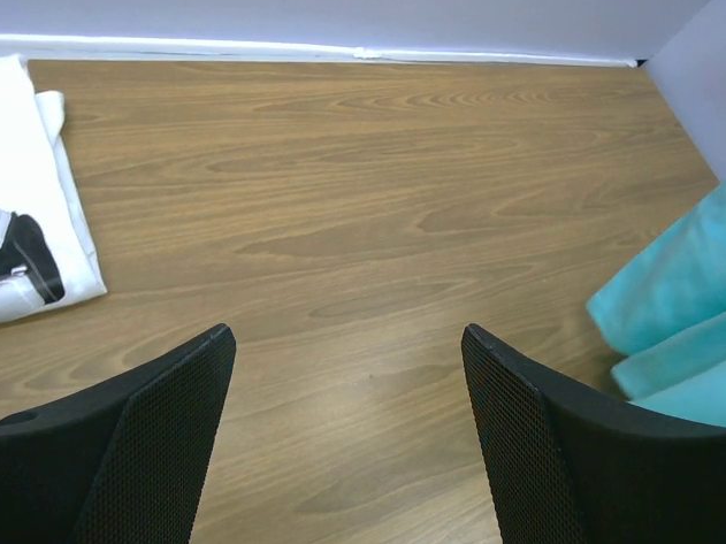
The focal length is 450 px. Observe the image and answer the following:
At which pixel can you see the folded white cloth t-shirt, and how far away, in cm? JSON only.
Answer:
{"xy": [45, 169], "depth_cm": 34.4}

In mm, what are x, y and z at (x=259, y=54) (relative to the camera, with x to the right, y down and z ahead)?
(-120, -252, 522)

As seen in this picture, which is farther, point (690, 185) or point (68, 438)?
point (690, 185)

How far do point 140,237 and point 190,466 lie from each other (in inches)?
12.64

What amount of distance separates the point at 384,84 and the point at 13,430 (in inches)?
22.14

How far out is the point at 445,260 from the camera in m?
0.473

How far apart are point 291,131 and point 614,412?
45.9 cm

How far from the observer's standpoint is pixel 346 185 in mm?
475

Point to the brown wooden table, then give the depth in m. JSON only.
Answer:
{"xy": [373, 204], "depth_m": 0.475}

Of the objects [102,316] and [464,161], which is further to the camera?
[464,161]

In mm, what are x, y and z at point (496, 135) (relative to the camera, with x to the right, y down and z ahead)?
(172, -177, 582)

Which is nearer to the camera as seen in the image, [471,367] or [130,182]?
[471,367]

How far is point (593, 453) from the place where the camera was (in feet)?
0.214

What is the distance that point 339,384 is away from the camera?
384 millimetres

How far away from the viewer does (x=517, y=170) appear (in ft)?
1.852

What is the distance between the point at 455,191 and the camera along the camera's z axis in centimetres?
51.7

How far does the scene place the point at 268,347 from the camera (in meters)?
0.379

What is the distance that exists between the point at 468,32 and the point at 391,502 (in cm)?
58.8

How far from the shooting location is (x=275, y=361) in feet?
1.233
